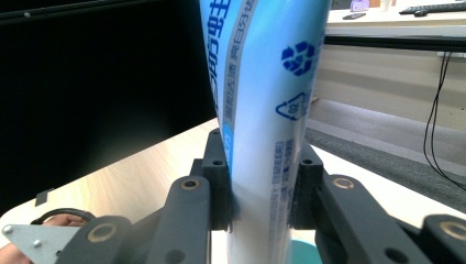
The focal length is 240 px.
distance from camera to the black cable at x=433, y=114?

It's about 1.147 m away.

